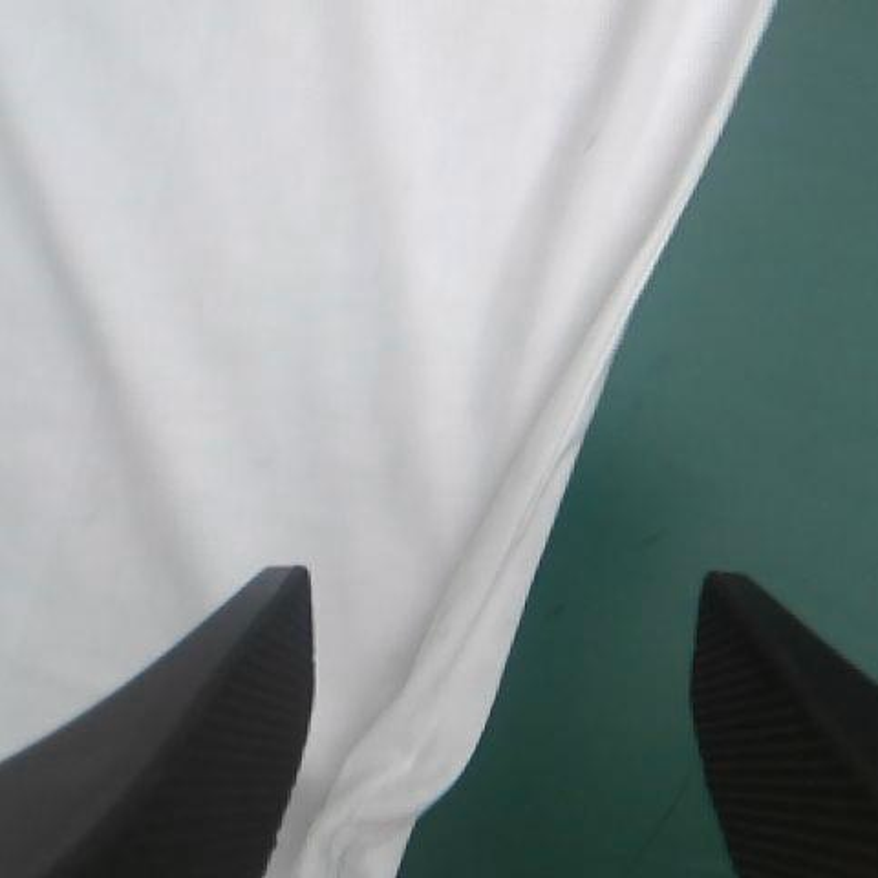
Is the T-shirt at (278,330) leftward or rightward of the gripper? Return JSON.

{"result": "left"}

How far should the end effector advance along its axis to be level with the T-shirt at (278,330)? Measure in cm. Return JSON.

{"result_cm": 13.2}

